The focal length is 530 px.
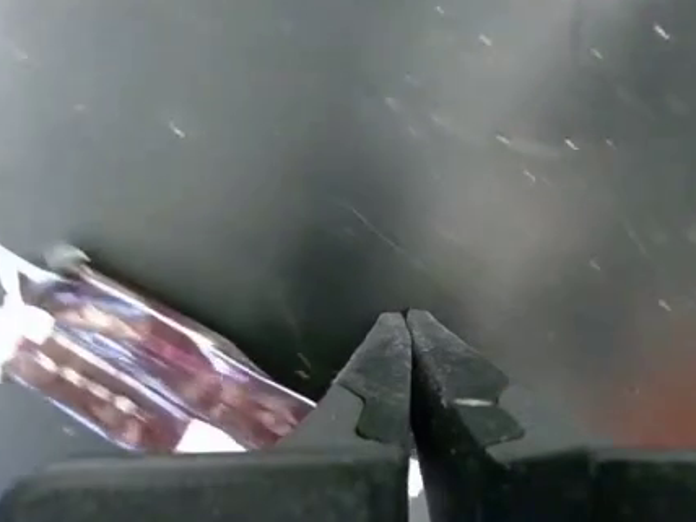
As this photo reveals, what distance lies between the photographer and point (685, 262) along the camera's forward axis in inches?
3.99

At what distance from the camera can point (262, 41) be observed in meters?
0.093

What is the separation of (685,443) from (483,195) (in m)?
0.066

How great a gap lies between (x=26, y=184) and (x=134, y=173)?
1.9 centimetres

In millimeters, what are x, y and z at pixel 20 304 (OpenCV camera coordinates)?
(-61, 8, 98)

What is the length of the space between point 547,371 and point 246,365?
0.058m

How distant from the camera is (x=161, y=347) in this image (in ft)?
0.329

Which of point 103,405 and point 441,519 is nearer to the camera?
point 441,519

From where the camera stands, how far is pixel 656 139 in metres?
0.098

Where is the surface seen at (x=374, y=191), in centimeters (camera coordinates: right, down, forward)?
(0.5, -1.3, 9.7)

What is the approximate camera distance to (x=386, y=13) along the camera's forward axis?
0.308ft

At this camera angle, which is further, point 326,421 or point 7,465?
point 7,465

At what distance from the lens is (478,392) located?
0.236 feet

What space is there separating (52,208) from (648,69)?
0.112 metres

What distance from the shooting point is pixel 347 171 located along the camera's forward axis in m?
0.097

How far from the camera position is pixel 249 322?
100 millimetres

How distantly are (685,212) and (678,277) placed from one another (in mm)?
13

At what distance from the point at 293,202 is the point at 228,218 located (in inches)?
0.48

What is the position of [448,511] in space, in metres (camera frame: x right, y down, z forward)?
(0.014, 0.036, 0.076)

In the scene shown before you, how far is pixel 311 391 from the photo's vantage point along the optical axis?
0.103 metres
